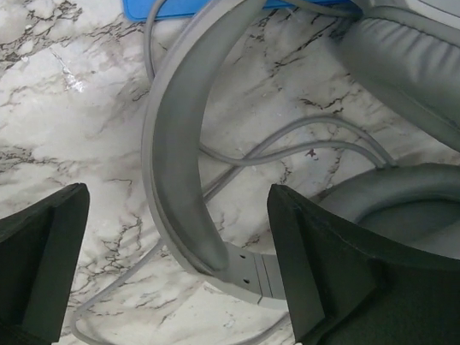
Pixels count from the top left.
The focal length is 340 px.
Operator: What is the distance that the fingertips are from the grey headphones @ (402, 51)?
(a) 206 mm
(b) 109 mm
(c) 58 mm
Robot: b
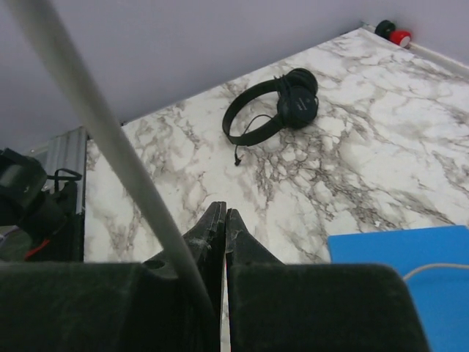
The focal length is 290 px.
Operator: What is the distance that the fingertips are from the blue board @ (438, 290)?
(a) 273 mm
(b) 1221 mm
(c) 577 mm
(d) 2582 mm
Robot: a
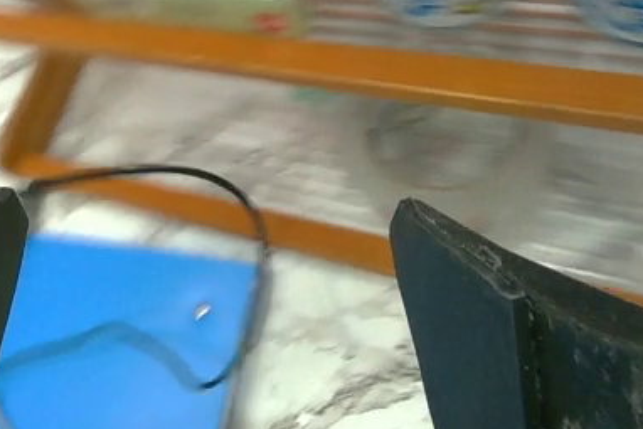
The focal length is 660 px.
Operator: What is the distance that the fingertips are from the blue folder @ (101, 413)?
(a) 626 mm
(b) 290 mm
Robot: b
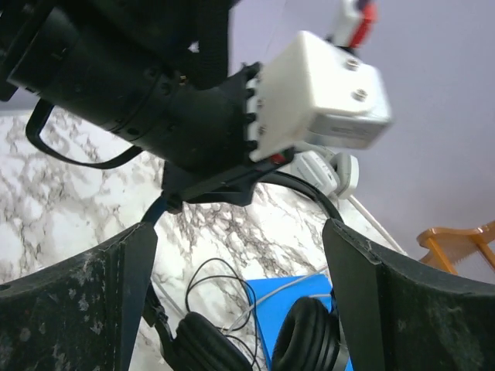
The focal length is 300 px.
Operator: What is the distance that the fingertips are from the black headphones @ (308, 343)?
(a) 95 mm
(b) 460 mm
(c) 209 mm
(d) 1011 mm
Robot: a
